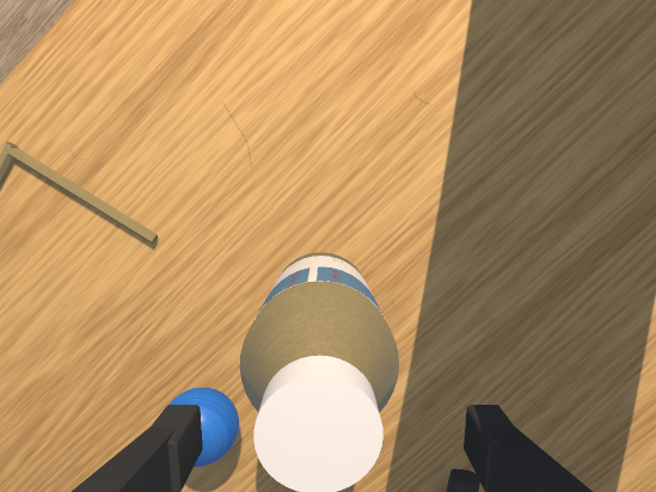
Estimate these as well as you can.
Operator: how much to nudge the hand left or right for the bottle
Measure in centimetres. Use signs: + is right.
Robot: -0.3
Operator: how much up/down does the arm need to go, in the tool frame, to face pixel (312, 269) straight on
Measure in centimetres. Count up as positive.
Robot: 2.8
Operator: left shift needed to align gripper with the ball?
Robot: Yes
Operator: Does the end effector need a leftward or rightward shift to align with the hex key?
Robot: left
Operator: Exercise: find the lateral displacement from the fingertips to pixel (312, 269). Measure in centimetres. Positive means right.
Robot: -0.9
Operator: How far must you still advance to be level with the hex key, in centimetres?
Robot: 12.2
Operator: how much up/down does the arm need to go, in the tool frame, to face the hex key straight on
Measure in centimetres. Positive means up.
Robot: 6.4
Operator: How far past the fingertips, in the pointing direction, is the ball, in centimetres?
Robot: 9.3
